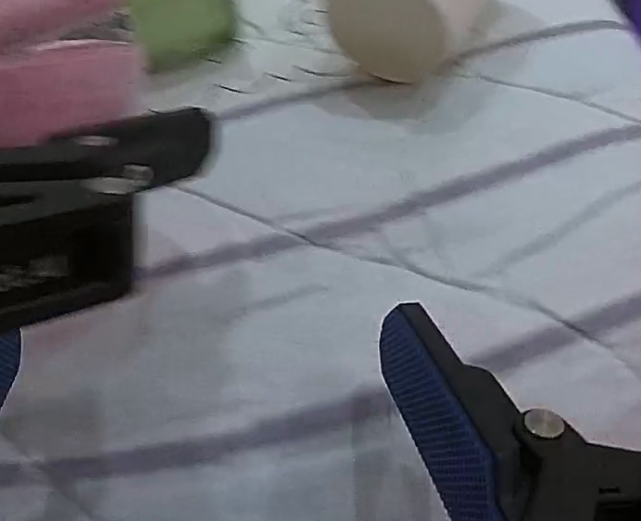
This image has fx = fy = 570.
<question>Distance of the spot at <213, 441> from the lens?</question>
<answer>The spot at <213, 441> sits about 12.9 centimeters away.</answer>
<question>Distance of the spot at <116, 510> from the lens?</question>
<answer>The spot at <116, 510> sits about 11.8 centimeters away.</answer>
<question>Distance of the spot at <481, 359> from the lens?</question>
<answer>The spot at <481, 359> sits about 13.8 centimeters away.</answer>
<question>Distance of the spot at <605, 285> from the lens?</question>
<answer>The spot at <605, 285> sits about 14.7 centimeters away.</answer>
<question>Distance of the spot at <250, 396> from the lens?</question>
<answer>The spot at <250, 396> sits about 13.7 centimeters away.</answer>
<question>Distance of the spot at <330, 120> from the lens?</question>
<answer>The spot at <330, 120> sits about 20.0 centimeters away.</answer>
